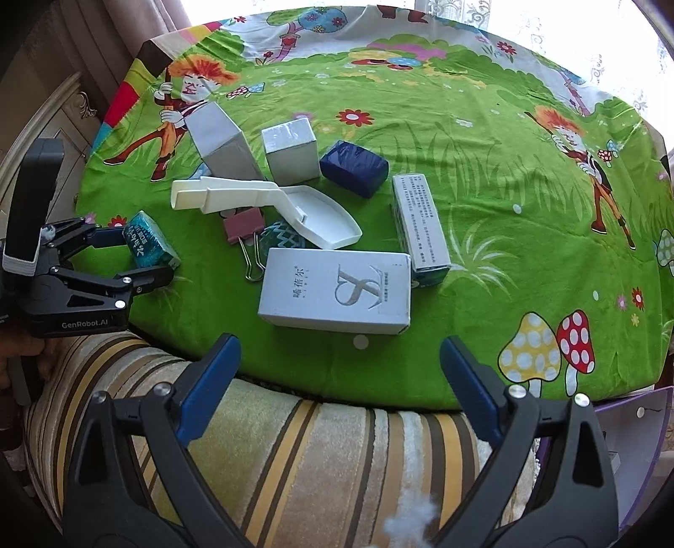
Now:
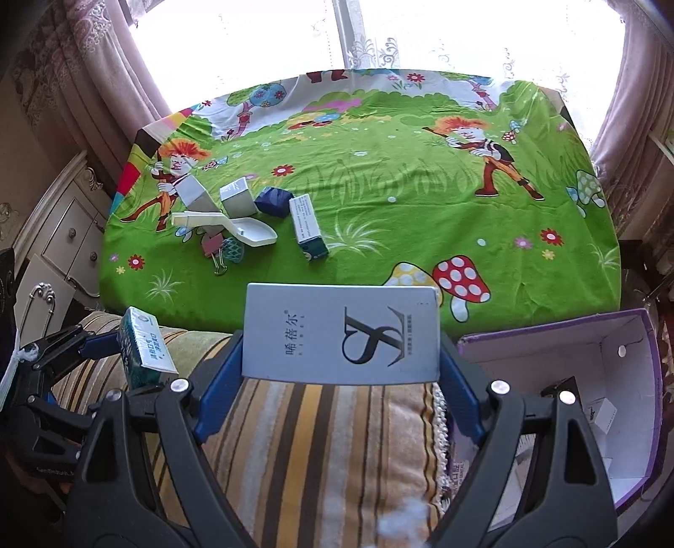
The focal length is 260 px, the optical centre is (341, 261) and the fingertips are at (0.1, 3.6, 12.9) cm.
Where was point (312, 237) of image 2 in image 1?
[439, 264]
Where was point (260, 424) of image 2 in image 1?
out of view
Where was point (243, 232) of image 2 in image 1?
[305, 218]
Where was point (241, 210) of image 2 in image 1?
[296, 172]
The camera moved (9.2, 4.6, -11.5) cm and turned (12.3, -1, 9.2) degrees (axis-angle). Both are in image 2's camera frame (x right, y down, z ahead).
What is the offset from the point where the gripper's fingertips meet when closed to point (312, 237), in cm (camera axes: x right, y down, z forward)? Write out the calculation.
Match in image 1: (439, 264)
Lens distortion: small
Without the rotation = (439, 264) rotated by (-12.3, 1, -9.2) degrees = (450, 304)
Shift in x = 450 - 312 = 138 px
Pixels from centre = 450 - 341 = 109 px
Depth = (focal length * move right - pixels from centre * move ahead) / shift = (260 * 9.2 - 109 * (-11.5)) / 138 = (2392 - (-1253.5)) / 138 = 3645.5 / 138 = 26.4 cm
Right of the camera = (x - centre x) * depth / focal length = (312 - 341) * 26.4 / 260 = -2.9 cm
Down from the camera = (y - centre y) * depth / focal length = (237 - 261) * 26.4 / 260 = -2.4 cm
From the fingertips = (right, down, depth) - fingertips = (-2.9, -2.4, 26.4) - (0.1, 3.6, 12.9) = (-3.0, -6.0, 13.5) cm
Between the fingers? no
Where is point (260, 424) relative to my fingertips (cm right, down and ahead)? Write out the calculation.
Match in image 1: out of view, so can't triangulate
Estimated depth ~ 12.5 cm
Right of the camera ~ -4.7 cm
Down from the camera ~ 9.5 cm
From the fingertips = (right, down, depth) - fingertips = (-4.7, 9.5, 12.5) - (0.1, 3.6, 12.9) = (-4.8, 5.9, -0.4) cm
Between the fingers? no
